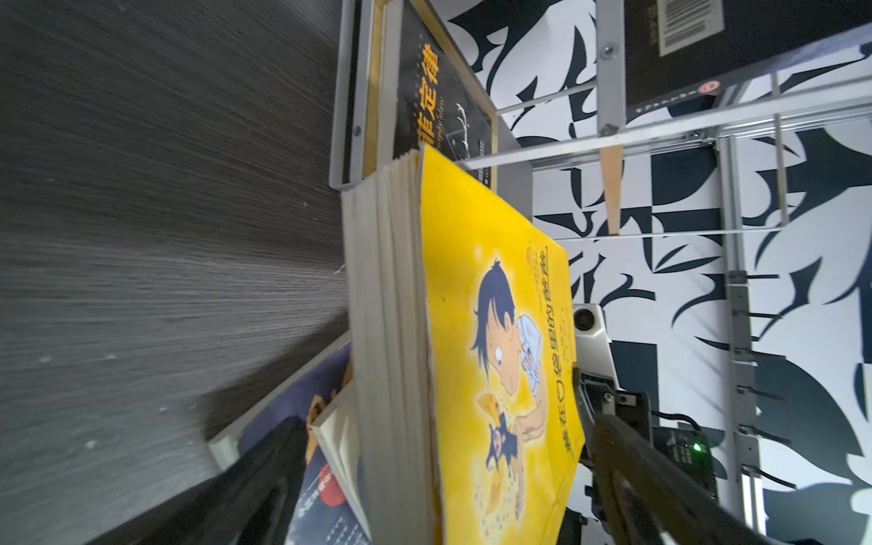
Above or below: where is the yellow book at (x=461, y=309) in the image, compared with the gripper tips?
In the image, the yellow book at (x=461, y=309) is above the gripper tips.
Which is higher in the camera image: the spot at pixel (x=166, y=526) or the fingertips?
In the camera image, the fingertips appear higher than the spot at pixel (x=166, y=526).
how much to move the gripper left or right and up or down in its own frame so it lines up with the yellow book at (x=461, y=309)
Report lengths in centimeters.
Aligning the claw with the yellow book at (x=461, y=309) in gripper coordinates takes 0.6 cm right and 2.8 cm up.
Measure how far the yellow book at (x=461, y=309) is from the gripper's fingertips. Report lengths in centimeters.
From the end effector fingertips to the yellow book at (x=461, y=309) it is 3.7 cm.
